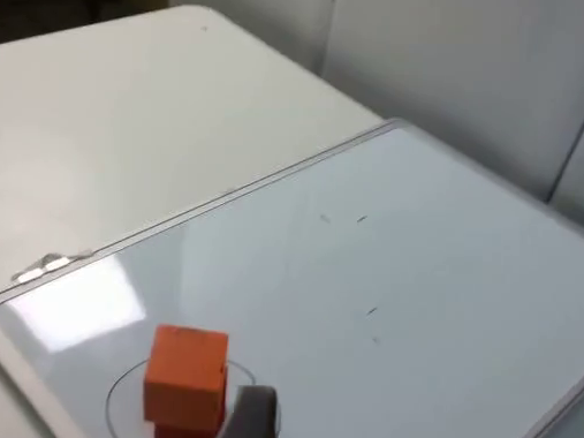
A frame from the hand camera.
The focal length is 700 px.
the red cube @ 179,437 depth from viewpoint: 505 millimetres.
the spot at 136,103/the spot at 275,223 closer to camera: The spot at 275,223.
the orange cube @ 187,372 depth value: 453 millimetres.
farther item, the spot at 259,96 vs the spot at 513,226: The spot at 259,96.
measured depth of the spot at 100,277: 644 millimetres.
the spot at 450,292 camera range: 706 millimetres.
sensor-to-spot at 74,21 distance: 2688 millimetres.
Euclidean the orange cube @ 187,372–the red cube @ 179,437: 79 millimetres.
